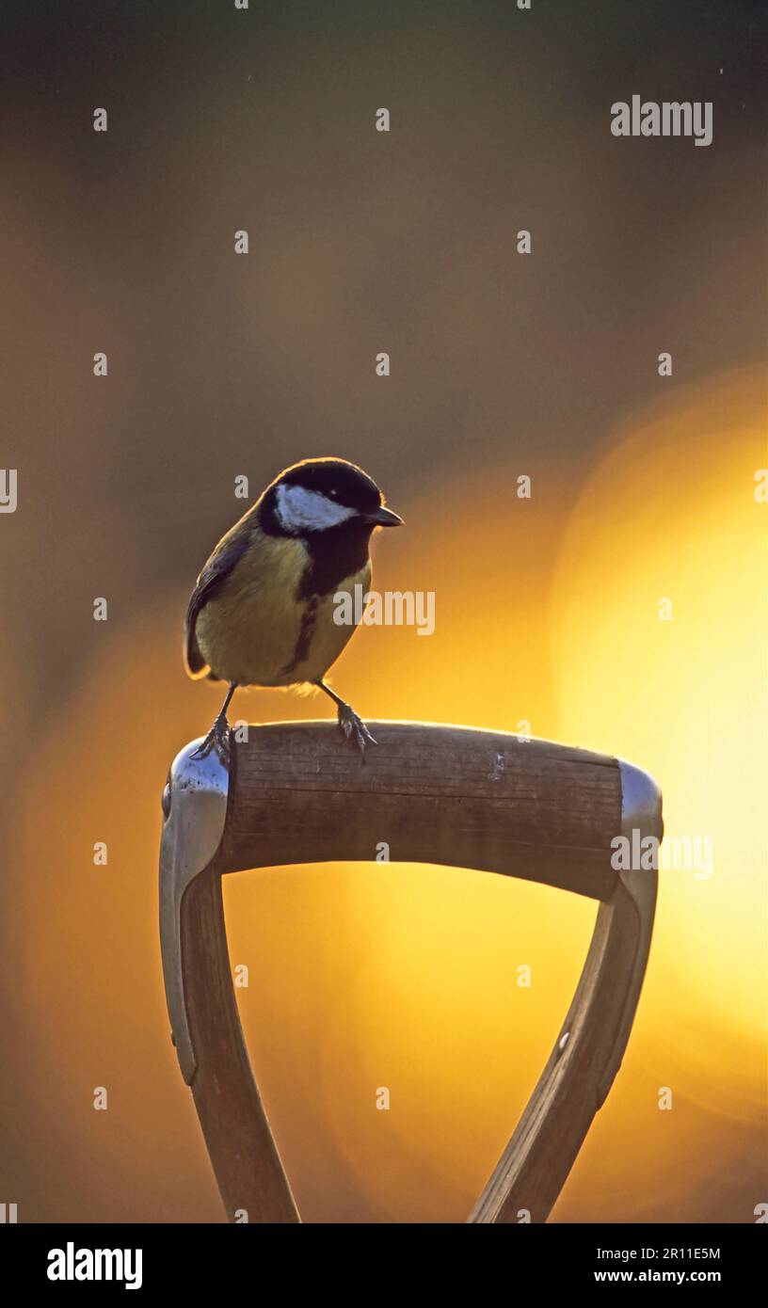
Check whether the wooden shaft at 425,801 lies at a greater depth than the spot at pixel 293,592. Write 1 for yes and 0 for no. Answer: 0
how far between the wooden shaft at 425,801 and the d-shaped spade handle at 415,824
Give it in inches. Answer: 0.2 in
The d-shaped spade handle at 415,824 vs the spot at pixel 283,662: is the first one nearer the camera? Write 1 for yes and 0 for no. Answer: 1
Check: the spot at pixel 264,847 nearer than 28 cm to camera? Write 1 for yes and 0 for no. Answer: 0
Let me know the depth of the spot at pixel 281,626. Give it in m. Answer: 0.500 m
